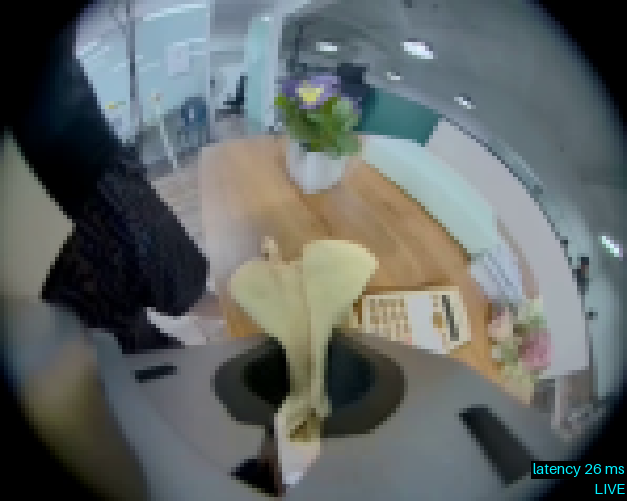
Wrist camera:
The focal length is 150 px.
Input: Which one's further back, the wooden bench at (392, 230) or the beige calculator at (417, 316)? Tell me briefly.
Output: Probably the wooden bench.
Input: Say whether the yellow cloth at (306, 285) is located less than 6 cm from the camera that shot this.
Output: no
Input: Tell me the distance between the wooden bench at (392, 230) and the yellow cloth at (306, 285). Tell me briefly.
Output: Best guess: 18.4 cm.
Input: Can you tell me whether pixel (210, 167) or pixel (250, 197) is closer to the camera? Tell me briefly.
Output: Pixel (250, 197).
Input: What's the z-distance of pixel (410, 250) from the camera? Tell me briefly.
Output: 19.3 cm from the camera.
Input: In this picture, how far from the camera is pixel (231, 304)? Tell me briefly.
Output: Roughly 12.8 cm from the viewpoint.
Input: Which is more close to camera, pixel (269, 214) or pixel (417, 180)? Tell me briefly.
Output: Looks like pixel (269, 214).
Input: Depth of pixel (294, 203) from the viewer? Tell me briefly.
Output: 20.5 cm or so.
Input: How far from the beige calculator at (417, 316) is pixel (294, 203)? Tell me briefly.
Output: It comes to 20.7 cm.
